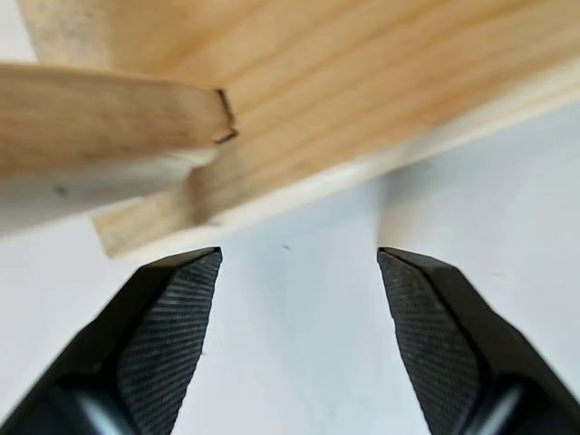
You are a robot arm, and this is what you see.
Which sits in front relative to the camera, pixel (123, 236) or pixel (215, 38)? pixel (215, 38)
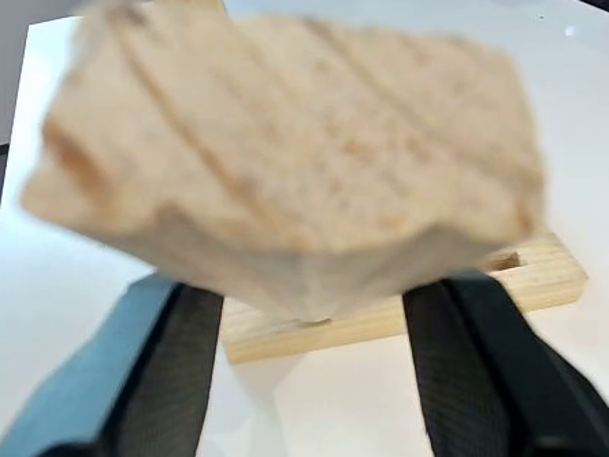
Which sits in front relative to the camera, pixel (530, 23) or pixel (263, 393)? pixel (263, 393)
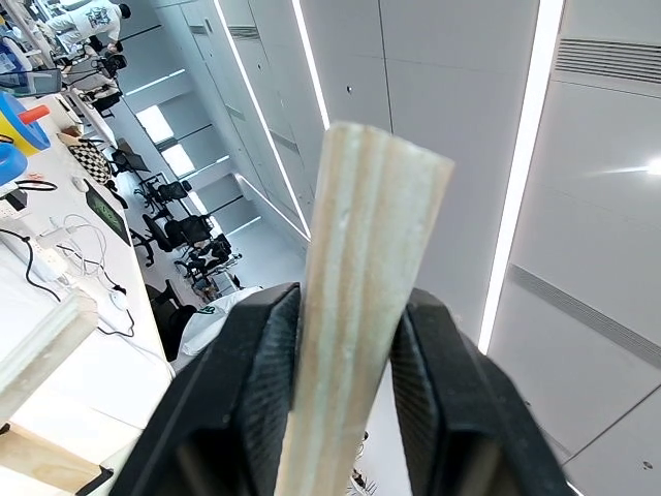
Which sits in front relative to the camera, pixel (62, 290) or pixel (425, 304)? pixel (425, 304)
